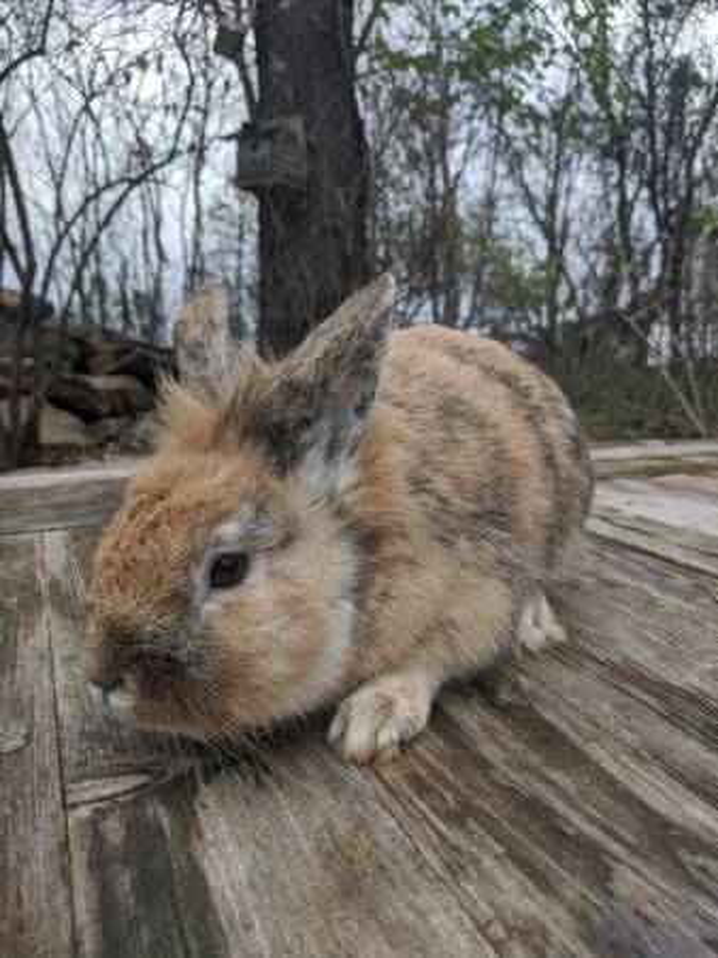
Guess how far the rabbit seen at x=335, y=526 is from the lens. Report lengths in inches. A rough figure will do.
21
